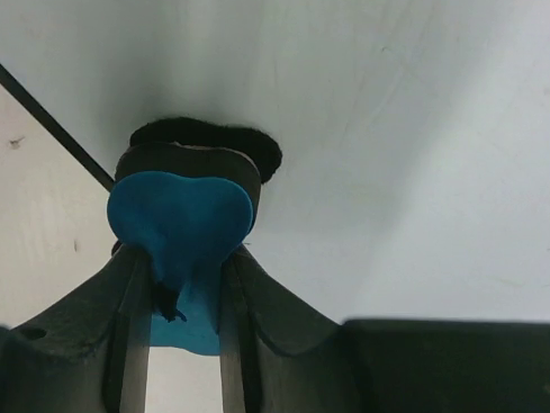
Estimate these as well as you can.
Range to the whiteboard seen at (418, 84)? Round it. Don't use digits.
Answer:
twenty centimetres
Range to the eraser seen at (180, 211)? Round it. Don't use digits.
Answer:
eleven centimetres
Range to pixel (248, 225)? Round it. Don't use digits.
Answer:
twelve centimetres
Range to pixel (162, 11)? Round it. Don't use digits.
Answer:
sixteen centimetres
